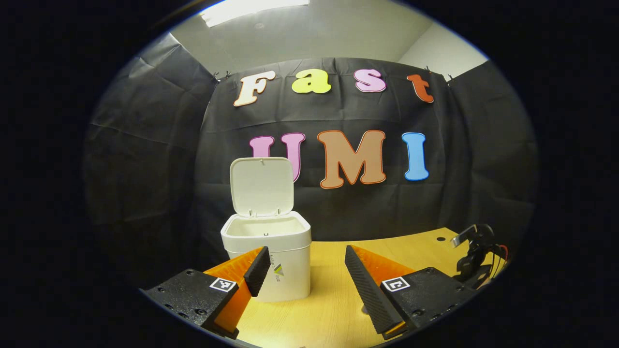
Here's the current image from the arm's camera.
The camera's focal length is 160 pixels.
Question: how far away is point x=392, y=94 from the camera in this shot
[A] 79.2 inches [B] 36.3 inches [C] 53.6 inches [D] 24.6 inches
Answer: [D] 24.6 inches

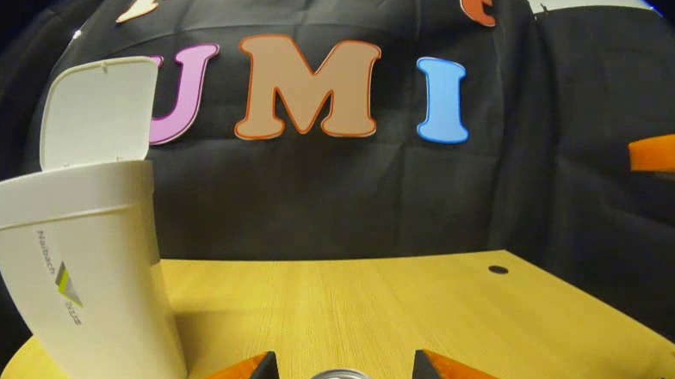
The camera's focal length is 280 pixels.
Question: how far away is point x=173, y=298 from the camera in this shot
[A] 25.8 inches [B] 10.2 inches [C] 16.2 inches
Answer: [C] 16.2 inches

